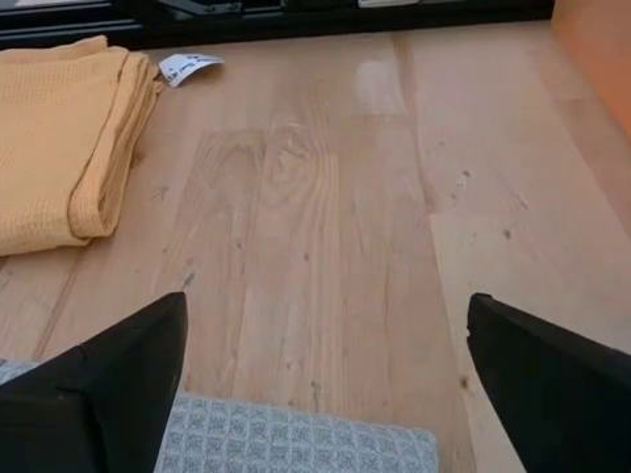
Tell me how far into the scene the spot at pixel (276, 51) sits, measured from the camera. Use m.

Approximately 0.359 m.

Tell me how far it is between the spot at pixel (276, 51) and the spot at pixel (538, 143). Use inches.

Somewhere around 8.5 in.

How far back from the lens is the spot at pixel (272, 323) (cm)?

I'd estimate 19.6 cm.

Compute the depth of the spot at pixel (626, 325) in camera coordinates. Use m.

Close to 0.187 m.

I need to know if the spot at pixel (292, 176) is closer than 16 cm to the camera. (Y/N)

N.

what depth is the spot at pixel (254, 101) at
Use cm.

It's about 31.3 cm away.

